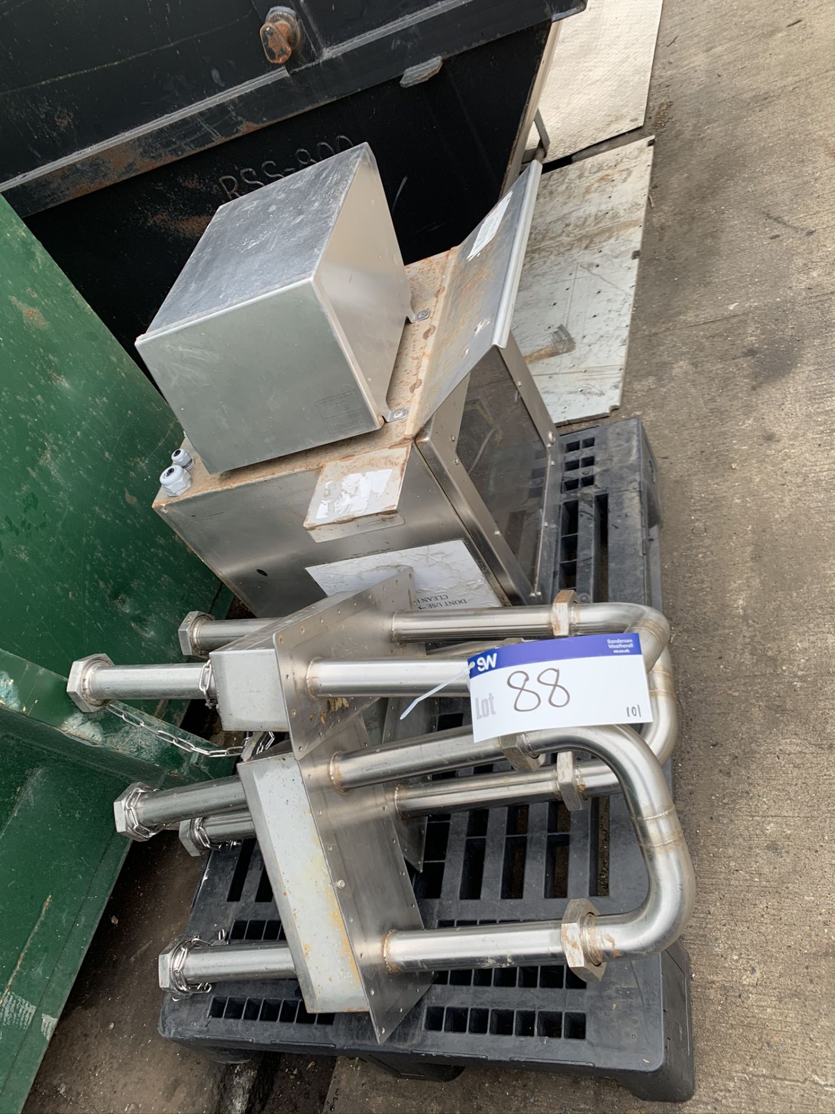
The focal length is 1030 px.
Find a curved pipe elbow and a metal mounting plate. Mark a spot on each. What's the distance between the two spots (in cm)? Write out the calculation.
Curved pipe elbow: at (650, 842), depth ≈ 118.4 cm
Metal mounting plate: at (336, 881), depth ≈ 129.3 cm
Offset in the image plane ≈ 38.0 cm
Depth offset = 129.3 - 118.4 = 10.9 cm
Distance = √(offset in the image plane² + depth offset²) = √(38.0² + 10.9²) = 39.5 cm
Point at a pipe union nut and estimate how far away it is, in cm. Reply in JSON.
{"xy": [579, 939], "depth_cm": 120.8}
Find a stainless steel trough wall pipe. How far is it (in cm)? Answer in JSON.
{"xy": [420, 762], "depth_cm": 134.1}
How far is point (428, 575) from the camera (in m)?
1.680
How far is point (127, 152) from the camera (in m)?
2.082
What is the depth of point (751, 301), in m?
2.313
